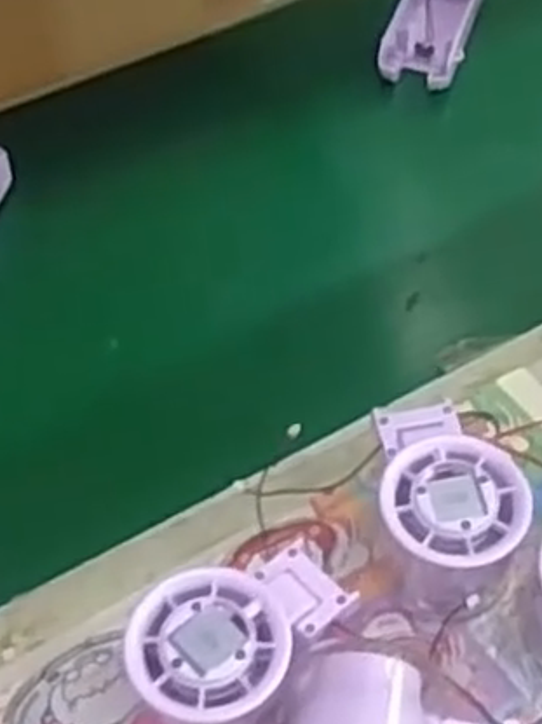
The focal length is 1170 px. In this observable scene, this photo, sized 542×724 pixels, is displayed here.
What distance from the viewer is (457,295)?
84.2 centimetres

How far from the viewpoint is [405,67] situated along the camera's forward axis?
0.711 m

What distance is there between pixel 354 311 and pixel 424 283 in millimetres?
54

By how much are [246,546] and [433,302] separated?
389 mm

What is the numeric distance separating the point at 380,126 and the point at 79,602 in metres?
0.442

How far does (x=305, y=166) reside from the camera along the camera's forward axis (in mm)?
816

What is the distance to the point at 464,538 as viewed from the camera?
0.441 m

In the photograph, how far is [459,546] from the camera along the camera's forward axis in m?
0.441

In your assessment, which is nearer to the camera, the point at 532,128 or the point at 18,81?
the point at 18,81

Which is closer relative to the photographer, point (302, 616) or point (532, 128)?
point (302, 616)

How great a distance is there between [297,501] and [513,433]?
104 mm

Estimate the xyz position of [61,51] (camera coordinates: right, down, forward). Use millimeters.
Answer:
(-115, -171, 655)

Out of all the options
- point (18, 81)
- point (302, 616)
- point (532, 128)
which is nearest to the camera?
point (302, 616)

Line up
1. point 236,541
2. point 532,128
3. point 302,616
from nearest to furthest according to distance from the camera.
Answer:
point 302,616, point 236,541, point 532,128

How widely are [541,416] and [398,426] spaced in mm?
81

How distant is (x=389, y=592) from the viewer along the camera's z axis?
1.587 feet

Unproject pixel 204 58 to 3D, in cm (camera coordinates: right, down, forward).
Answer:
(-4.3, -19.8, 77.2)

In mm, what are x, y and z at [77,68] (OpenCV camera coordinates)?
(-108, -165, 670)

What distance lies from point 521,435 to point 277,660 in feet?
0.565

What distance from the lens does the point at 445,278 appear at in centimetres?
84.1

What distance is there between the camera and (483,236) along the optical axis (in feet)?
2.758

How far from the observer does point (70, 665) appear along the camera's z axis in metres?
0.467

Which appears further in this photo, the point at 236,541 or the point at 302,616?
the point at 236,541
